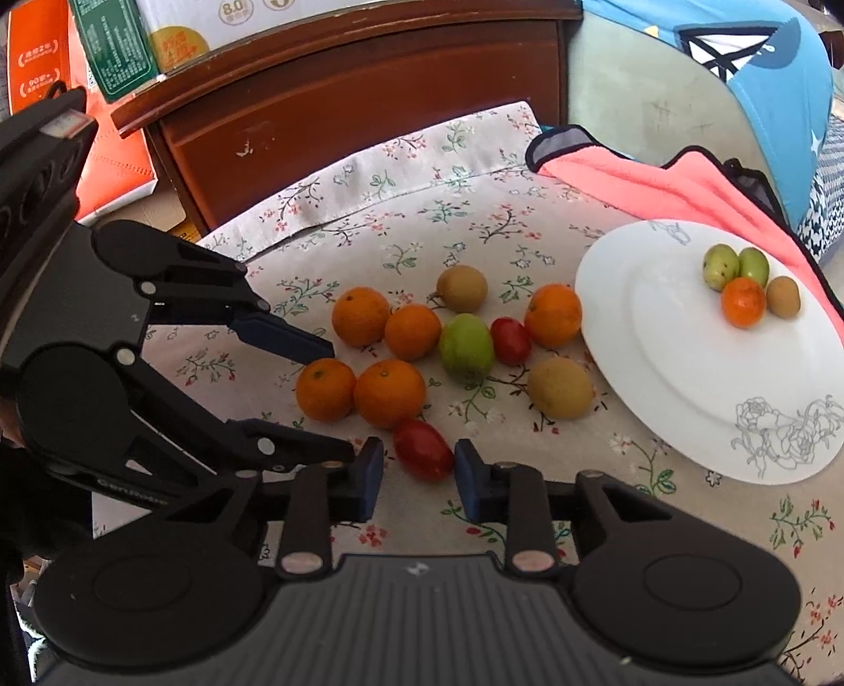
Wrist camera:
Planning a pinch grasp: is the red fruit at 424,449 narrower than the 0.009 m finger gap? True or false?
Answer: false
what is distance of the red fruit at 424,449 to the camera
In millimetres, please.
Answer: approx. 158 mm
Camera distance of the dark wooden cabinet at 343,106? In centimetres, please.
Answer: approx. 30.3 cm
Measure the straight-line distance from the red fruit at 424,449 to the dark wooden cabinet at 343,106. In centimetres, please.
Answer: approx. 31.1 cm
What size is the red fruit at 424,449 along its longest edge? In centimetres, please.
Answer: approx. 3.0 cm
